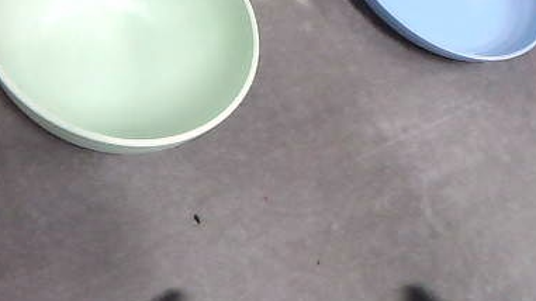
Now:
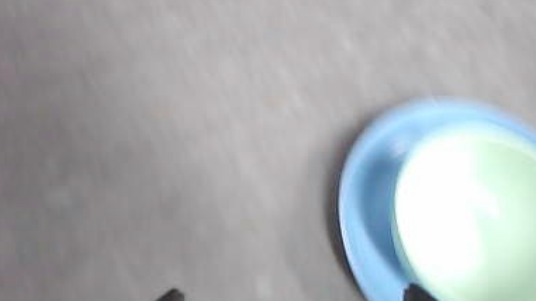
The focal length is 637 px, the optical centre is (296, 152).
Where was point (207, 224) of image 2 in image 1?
out of view
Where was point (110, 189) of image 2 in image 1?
out of view
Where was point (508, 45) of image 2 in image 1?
out of view
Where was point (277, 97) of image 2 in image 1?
out of view
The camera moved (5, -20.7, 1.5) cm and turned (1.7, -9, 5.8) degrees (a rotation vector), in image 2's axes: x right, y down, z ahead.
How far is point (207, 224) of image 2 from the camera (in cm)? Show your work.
Same point in image 1: out of view, so can't triangulate
Depth ≈ 43.2 cm
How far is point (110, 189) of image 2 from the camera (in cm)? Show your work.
Same point in image 1: out of view, so can't triangulate
Depth ≈ 42.8 cm
